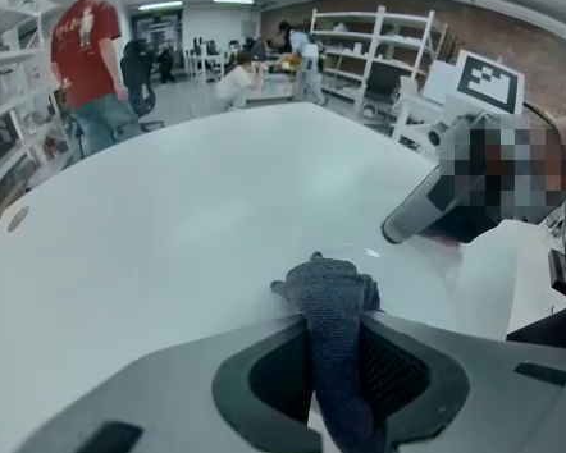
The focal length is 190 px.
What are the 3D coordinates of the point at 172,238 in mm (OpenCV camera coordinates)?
(-120, 14, 207)

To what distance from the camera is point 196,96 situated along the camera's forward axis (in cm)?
355.1

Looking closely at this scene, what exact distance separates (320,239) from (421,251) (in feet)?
0.409

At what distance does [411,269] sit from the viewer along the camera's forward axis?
180mm

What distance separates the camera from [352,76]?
3530mm

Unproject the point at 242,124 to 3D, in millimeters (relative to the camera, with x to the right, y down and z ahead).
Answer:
(-90, -208, 381)

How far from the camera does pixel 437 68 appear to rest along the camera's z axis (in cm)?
80.8

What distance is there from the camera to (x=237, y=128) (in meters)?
0.369

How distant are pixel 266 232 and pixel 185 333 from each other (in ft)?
0.407

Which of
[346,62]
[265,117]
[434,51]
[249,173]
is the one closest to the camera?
[249,173]

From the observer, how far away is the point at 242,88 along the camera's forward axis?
265.3 cm

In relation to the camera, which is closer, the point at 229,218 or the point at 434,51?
the point at 229,218

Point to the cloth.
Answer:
(334,330)

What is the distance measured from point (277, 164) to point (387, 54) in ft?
15.412

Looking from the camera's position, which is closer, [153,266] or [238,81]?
[153,266]

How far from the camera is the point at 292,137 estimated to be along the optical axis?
0.358 m

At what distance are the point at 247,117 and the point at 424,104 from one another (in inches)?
49.05

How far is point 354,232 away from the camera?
0.217 meters
